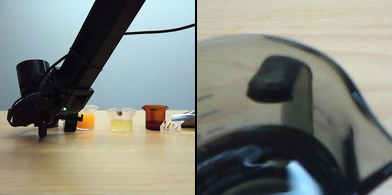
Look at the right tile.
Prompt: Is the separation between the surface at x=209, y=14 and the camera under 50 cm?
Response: yep

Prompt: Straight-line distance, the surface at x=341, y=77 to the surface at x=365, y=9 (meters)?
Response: Looks like 0.050 m.

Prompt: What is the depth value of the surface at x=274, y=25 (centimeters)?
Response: Maybe 19.9 cm.

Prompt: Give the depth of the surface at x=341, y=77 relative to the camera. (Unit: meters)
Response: It's 0.164 m away.

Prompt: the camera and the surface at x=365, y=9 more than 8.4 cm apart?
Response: yep

